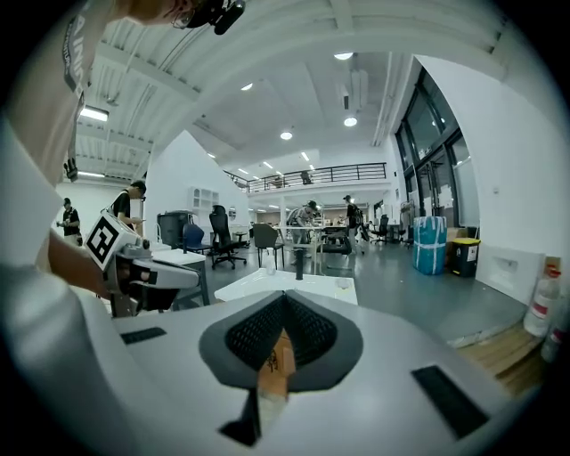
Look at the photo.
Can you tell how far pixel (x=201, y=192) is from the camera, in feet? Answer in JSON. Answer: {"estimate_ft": 11.6}
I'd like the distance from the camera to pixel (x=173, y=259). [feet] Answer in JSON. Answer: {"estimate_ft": 3.3}
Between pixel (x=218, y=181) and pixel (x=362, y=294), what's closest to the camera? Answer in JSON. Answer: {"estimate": "pixel (x=362, y=294)"}
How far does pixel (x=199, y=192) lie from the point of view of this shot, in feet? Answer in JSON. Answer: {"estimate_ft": 11.3}
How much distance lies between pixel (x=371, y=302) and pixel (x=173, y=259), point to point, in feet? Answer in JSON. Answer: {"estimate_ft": 6.6}
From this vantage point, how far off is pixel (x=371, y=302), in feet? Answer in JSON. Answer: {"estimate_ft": 3.7}
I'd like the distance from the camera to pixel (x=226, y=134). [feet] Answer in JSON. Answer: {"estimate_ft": 19.6}
